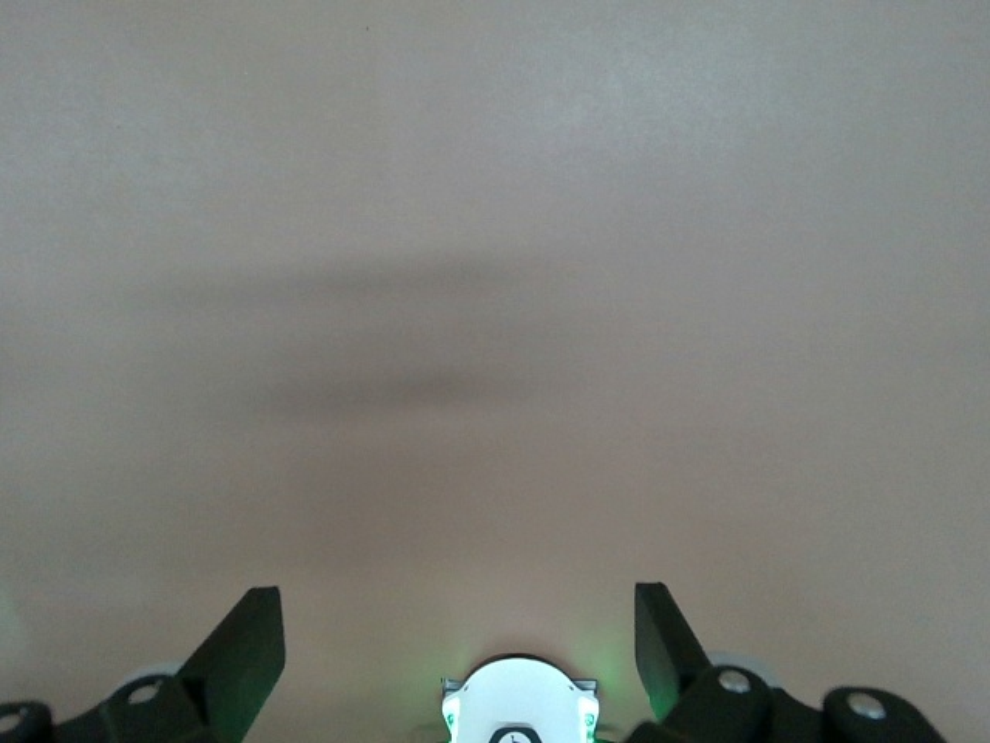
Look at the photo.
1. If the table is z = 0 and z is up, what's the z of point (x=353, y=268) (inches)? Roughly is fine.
about 0 inches
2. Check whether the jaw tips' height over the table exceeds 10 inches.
yep
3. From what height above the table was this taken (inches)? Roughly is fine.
about 22 inches
